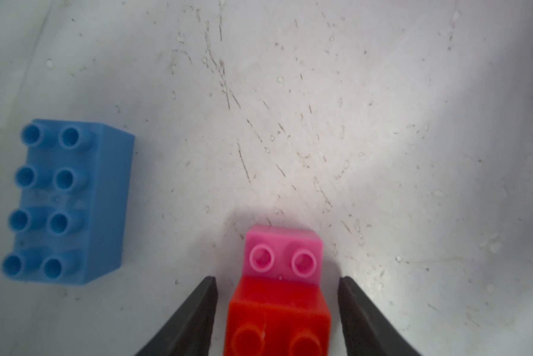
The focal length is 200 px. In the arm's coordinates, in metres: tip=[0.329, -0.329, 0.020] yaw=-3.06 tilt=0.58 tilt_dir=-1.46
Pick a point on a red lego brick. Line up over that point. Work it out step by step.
Red lego brick: at (278, 313)
Going straight down, the gripper lands at: (280, 288)
Error right in the picture ≈ 0.000 m
Error up in the picture ≈ 0.004 m
Picture right, in the arm's axes = (cos(yaw), sin(yaw)) = (cos(-3.06), sin(-3.06)) = (-0.997, -0.082)
Picture up, in the arm's axes = (-sin(yaw), cos(yaw)) = (0.082, -0.997)
Move = error right * picture right + error up * picture up = 0.000 * (-0.997, -0.082) + 0.004 * (0.082, -0.997) = (0.000, -0.004) m
Target = tip + move = (0.329, -0.329) + (0.000, -0.004) = (0.329, -0.333) m
Distance to move = sqrt(0.000^2 + (-0.004)^2) = 0.004 m
Lined up to begin with (within 0.02 m)? 0.004 < 0.02, so yes
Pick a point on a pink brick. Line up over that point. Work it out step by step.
Pink brick: at (284, 252)
Going straight down, the gripper lands at: (280, 288)
Error right in the picture ≈ 0.002 m
Error up in the picture ≈ 0.019 m
Picture right, in the arm's axes = (cos(yaw), sin(yaw)) = (cos(-3.06), sin(-3.06)) = (-0.997, -0.082)
Picture up, in the arm's axes = (-sin(yaw), cos(yaw)) = (0.082, -0.997)
Move = error right * picture right + error up * picture up = 0.002 * (-0.997, -0.082) + 0.019 * (0.082, -0.997) = (0.000, -0.019) m
Target = tip + move = (0.329, -0.329) + (0.000, -0.019) = (0.329, -0.348) m
Distance to move = sqrt(0.000^2 + (-0.019)^2) = 0.019 m
Lined up to begin with (within 0.02 m)? 0.019 < 0.02, so yes
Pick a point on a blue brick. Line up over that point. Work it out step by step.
Blue brick: at (66, 222)
Going straight down, the gripper lands at: (280, 288)
Error right in the picture ≈ -0.086 m
Error up in the picture ≈ 0.031 m
Picture right, in the arm's axes = (cos(yaw), sin(yaw)) = (cos(-3.06), sin(-3.06)) = (-0.997, -0.082)
Picture up, in the arm's axes = (-sin(yaw), cos(yaw)) = (0.082, -0.997)
Move = error right * picture right + error up * picture up = -0.086 * (-0.997, -0.082) + 0.031 * (0.082, -0.997) = (0.088, -0.024) m
Target = tip + move = (0.329, -0.329) + (0.088, -0.024) = (0.417, -0.353) m
Distance to move = sqrt(0.088^2 + (-0.024)^2) = 0.091 m
Lined up to begin with (within 0.02 m)? 0.091 >= 0.02, so no
